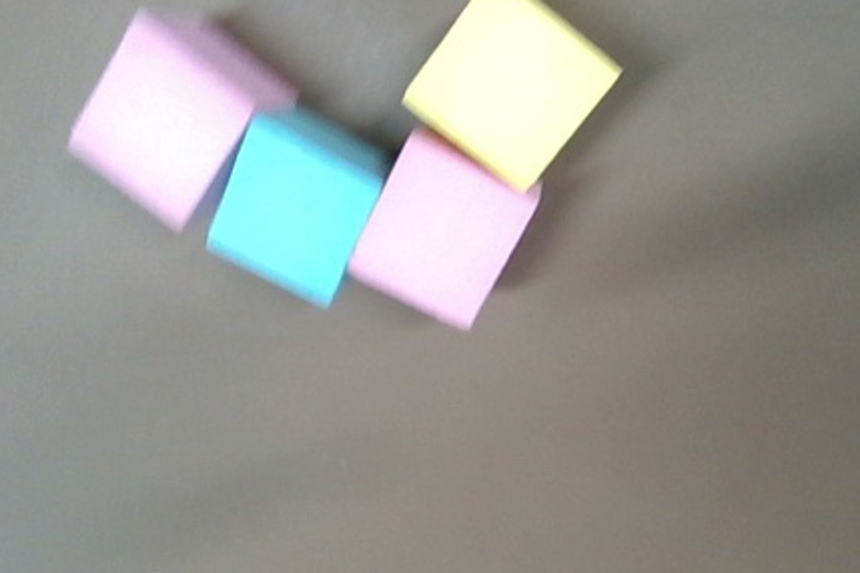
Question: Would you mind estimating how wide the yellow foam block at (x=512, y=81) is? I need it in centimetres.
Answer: 6.1 centimetres

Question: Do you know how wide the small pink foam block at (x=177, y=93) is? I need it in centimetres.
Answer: 6.0 centimetres

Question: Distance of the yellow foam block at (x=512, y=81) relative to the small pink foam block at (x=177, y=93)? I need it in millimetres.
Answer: 137 millimetres

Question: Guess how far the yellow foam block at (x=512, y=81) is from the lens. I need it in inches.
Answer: 11.9 inches

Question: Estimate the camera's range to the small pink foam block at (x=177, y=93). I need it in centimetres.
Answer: 31.7 centimetres

